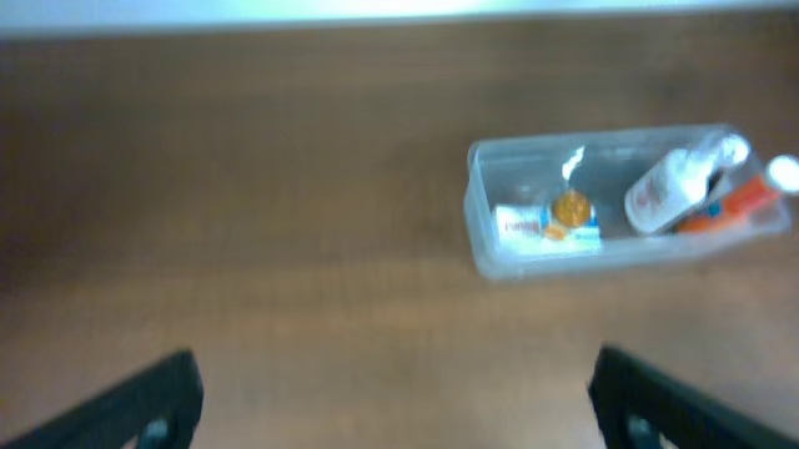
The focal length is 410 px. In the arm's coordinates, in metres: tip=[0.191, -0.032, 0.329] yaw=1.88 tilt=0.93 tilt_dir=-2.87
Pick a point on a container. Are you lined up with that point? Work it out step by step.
Container: pixel (526, 168)
Spot straight below the gripper: (381, 415)
Offset right in the image ≈ 0.162 m
Offset up in the image ≈ 0.263 m
Image right, in the arm's axes = (cos(yaw), sin(yaw)) = (cos(1.88), sin(1.88)) = (-0.304, 0.953)
Image up, in the arm's axes = (-sin(yaw), cos(yaw)) = (-0.953, -0.304)
Move = offset right × image right + offset up × image up = 0.162 × (-0.304, 0.953) + 0.263 × (-0.953, -0.304) = (-0.300, 0.074) m
Target = tip + move = (0.191, -0.032) + (-0.300, 0.074) = (-0.109, 0.042) m
Length of the move = √((-0.300)² + 0.074²) = 0.309 m
Lined up (within 0.02 m)? 0.309 ≥ 0.02, so no
